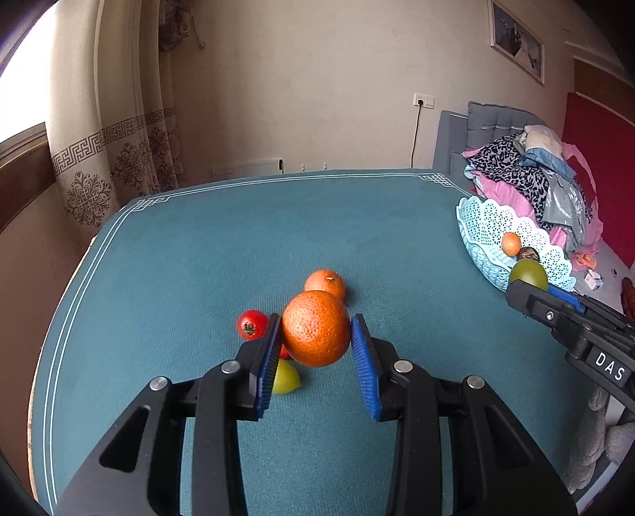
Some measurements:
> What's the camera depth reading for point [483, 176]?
approximately 48.4 in
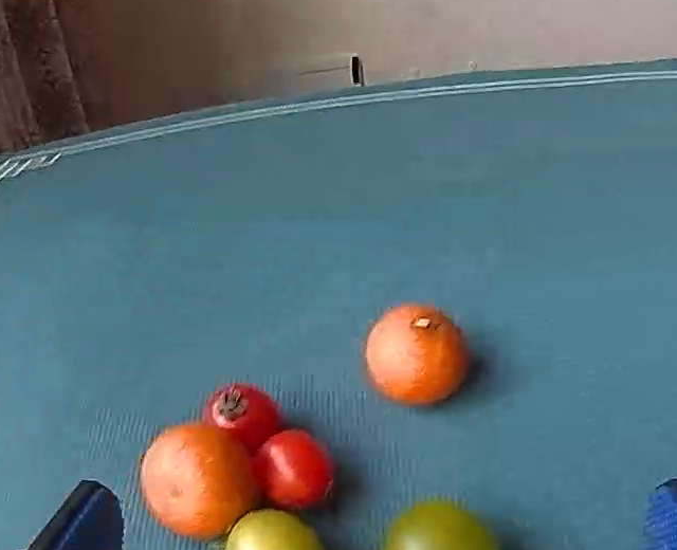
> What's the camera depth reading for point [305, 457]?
approximately 8.3 in
